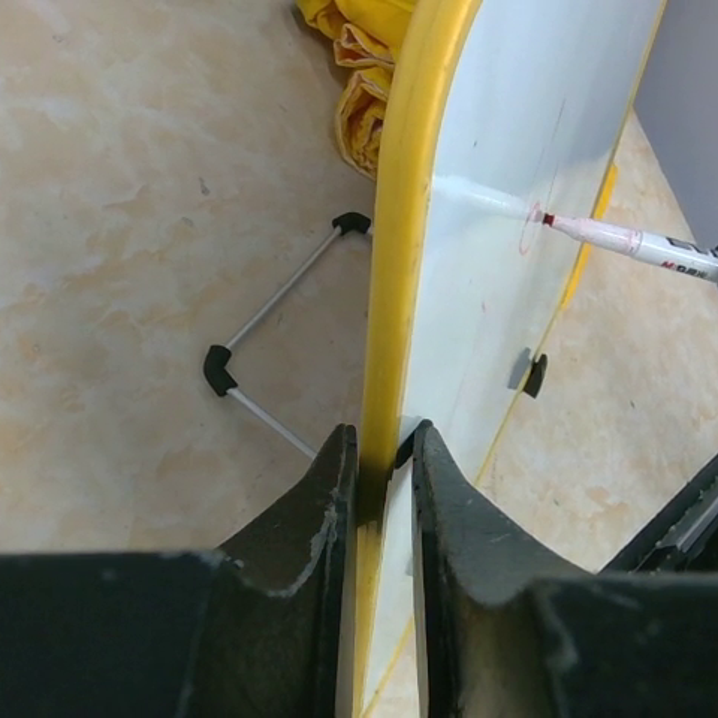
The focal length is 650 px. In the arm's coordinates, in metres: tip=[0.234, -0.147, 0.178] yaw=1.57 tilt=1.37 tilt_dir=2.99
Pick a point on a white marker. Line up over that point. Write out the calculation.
White marker: pixel (658, 250)
Spot straight below the gripper: (156, 546)
Offset right in the picture: about 0.093 m
Offset up in the picture: about 0.077 m
Picture right, in the arm's axes = (cos(yaw), sin(yaw)) = (cos(1.57), sin(1.57)) = (0.001, 1.000)
Picture up, in the arm's axes = (-sin(yaw), cos(yaw)) = (-1.000, 0.001)
Move = offset right * picture right + offset up * picture up = 0.093 * (0.001, 1.000) + 0.077 * (-1.000, 0.001) = (-0.077, 0.093) m
New position = tip + move = (0.234, -0.147) + (-0.077, 0.093) = (0.157, -0.054) m
Distance to move = sqrt((-0.077)^2 + 0.093^2) = 0.121 m
Lined up before the move (within 0.02 m)? 0.121 >= 0.02, so no
